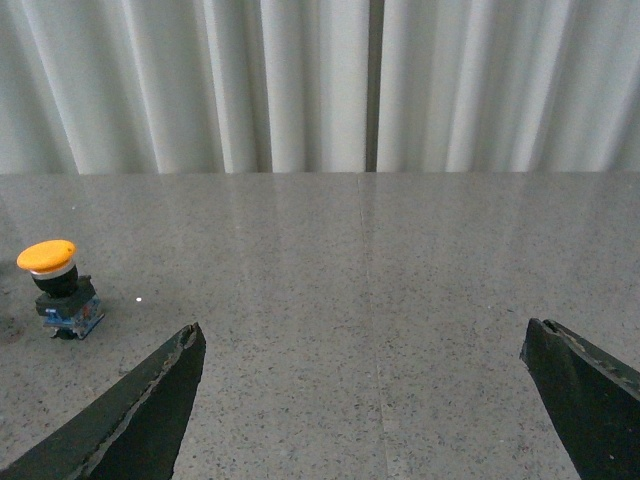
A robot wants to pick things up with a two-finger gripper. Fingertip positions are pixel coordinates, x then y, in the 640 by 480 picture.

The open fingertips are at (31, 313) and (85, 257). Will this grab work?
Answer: Yes

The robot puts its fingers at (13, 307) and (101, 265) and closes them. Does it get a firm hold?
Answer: Yes

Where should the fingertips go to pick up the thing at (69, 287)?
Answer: [[14, 297], [98, 269]]

